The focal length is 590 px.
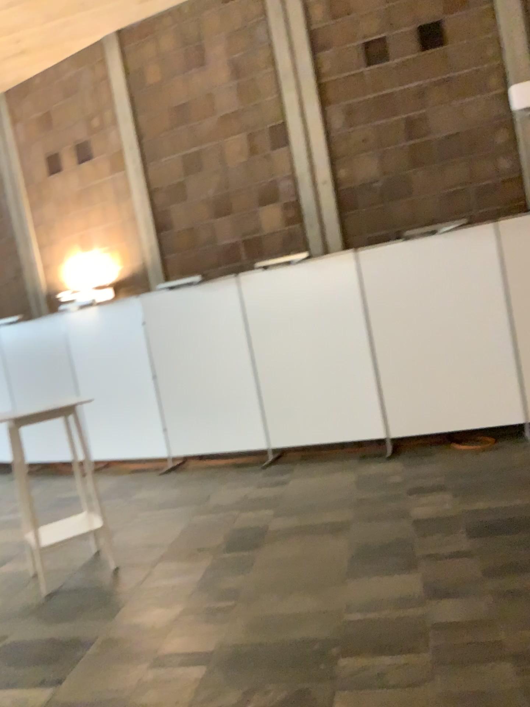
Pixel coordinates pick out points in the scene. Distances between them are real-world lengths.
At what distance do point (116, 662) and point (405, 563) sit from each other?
1.61 metres

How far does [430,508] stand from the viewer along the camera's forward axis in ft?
13.3

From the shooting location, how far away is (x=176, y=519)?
474 cm

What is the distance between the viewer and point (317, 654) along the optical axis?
8.72 ft

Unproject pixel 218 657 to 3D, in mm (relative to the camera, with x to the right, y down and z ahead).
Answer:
(-213, 1457, 2777)

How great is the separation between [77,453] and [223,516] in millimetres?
1292

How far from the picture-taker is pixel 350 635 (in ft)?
9.03

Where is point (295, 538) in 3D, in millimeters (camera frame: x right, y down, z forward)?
(212, 1290, 3973)

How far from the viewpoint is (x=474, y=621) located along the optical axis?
2680mm

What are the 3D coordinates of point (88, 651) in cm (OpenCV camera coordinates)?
(-89, 156, 302)

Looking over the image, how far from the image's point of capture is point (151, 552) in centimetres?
414

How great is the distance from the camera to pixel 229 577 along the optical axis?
141 inches

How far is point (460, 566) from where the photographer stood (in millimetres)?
3184

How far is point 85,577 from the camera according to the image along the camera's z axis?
397 cm
